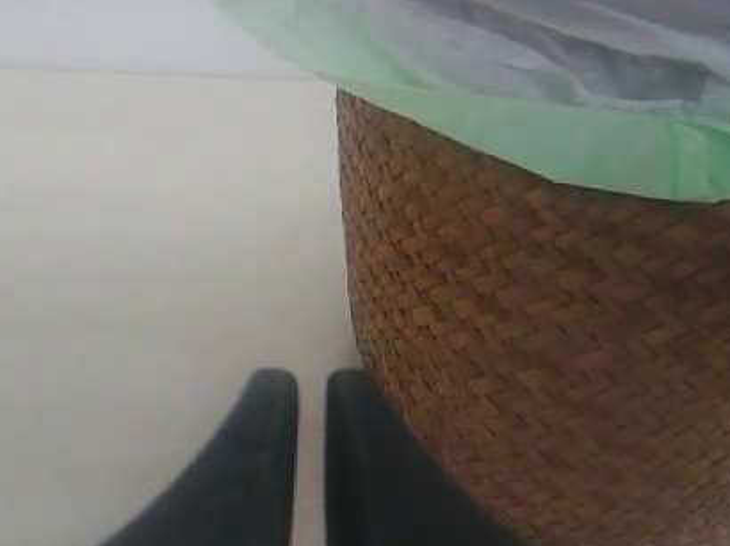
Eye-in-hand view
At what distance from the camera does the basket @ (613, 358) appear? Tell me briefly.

The z-distance from the camera to the basket @ (613, 358) is 25.0 cm.

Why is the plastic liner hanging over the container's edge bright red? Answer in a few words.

It isn't red; it's pale green.

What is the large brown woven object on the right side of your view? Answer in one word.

Basket

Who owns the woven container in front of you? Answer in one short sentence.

I can't tell who owns it from the photo.

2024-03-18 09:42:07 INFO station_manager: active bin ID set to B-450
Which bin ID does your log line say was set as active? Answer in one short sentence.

The active bin ID was set to B-450.

